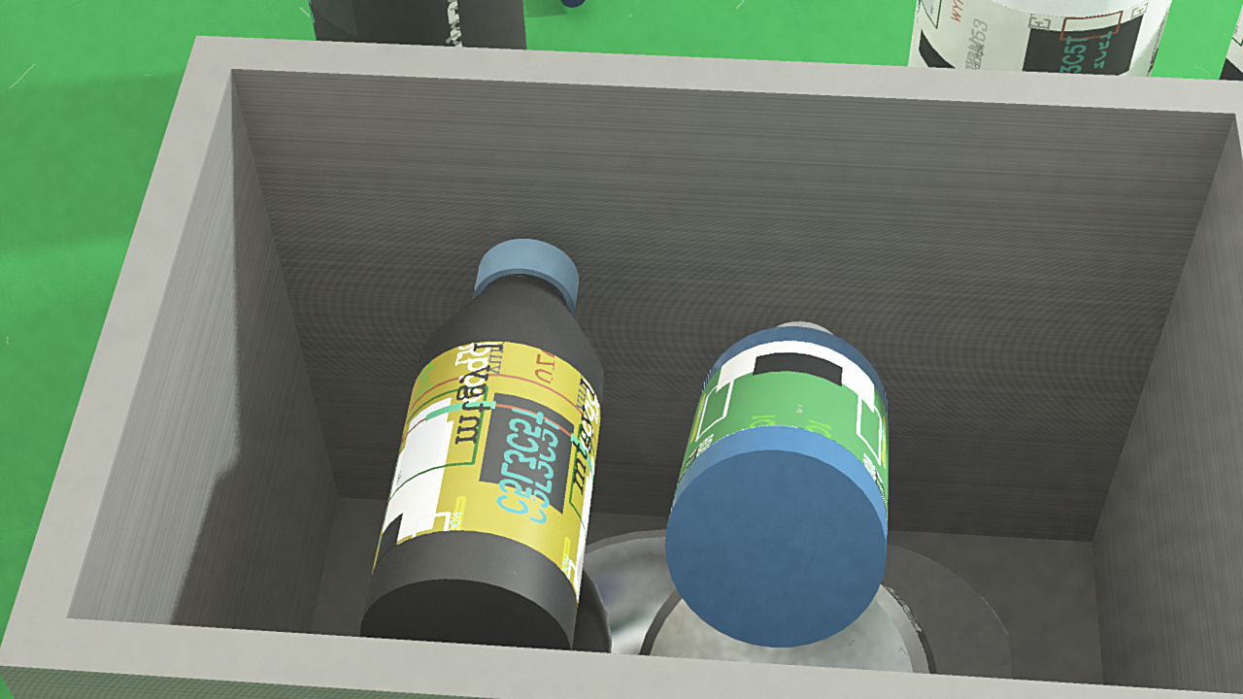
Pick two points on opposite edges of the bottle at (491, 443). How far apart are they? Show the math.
Real span ≈ 5.1 cm
Opposite edges: (403, 432), (595, 456)
Span in the image = sqrt((595 - 403)^2 + (456 - 432)^2) = 193 px
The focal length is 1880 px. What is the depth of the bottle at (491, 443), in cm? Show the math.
Depth = focal length * real span / span in the image = 1880 * 5.1 / 193 = 49.7 cm
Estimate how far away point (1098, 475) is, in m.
0.644
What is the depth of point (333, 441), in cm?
66.7
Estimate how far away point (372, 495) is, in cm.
69.3
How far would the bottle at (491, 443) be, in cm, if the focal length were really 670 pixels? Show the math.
Depth = focal length * real span / span in the image = 670 * 5.1 / 193 = 17.7 cm
